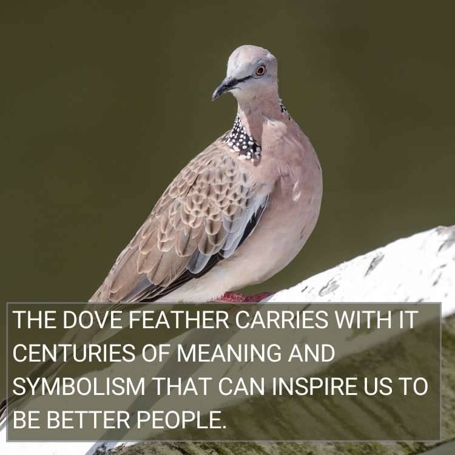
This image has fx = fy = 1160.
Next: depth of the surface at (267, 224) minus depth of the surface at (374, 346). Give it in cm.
Approx. 27 centimetres.

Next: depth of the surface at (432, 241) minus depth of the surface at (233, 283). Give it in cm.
Approx. -27 centimetres.

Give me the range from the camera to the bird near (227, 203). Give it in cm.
Approx. 71 centimetres.

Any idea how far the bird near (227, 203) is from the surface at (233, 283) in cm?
Approx. 5 centimetres.

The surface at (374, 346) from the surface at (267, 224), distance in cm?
Approx. 28 centimetres.

